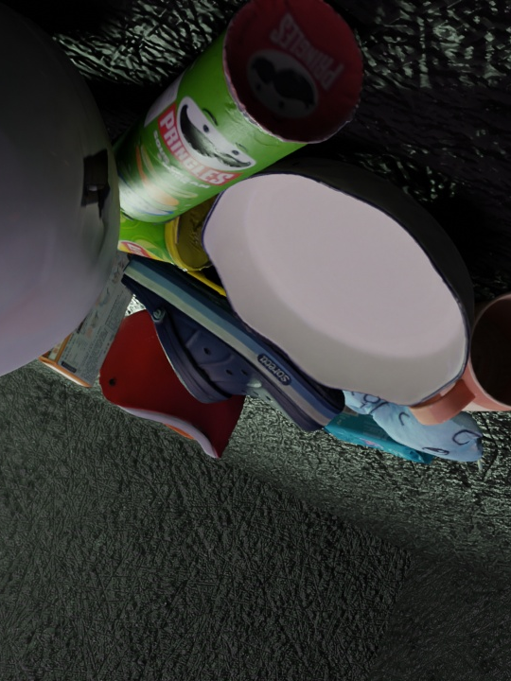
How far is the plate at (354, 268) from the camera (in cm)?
59.5
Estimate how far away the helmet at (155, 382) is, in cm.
110.9
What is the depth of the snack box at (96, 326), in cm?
92.2
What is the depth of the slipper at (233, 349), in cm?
77.0
